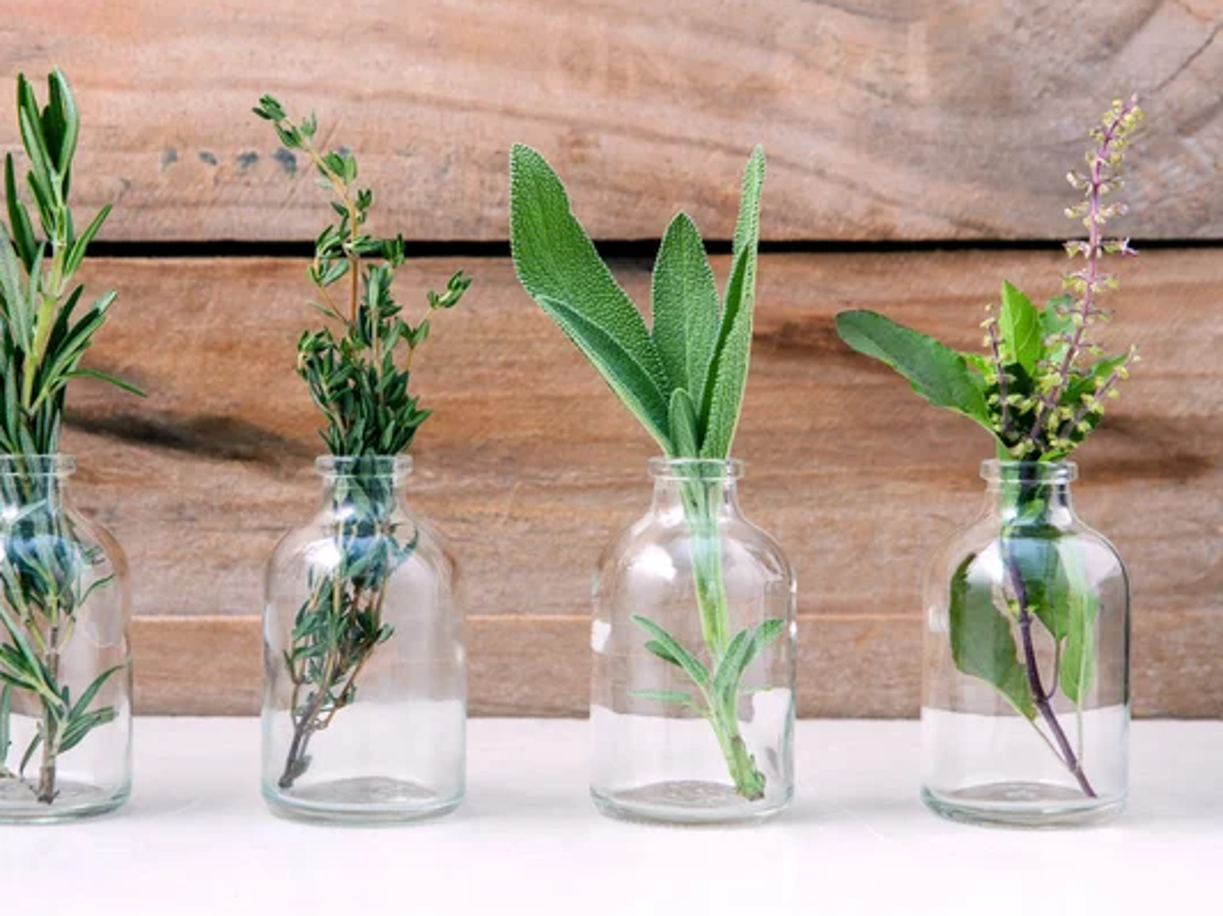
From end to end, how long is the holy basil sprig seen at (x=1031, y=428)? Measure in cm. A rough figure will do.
approx. 14 cm
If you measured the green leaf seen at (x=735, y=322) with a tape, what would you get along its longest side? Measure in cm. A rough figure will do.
approx. 7 cm
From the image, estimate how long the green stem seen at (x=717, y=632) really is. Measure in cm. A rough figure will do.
approx. 7 cm
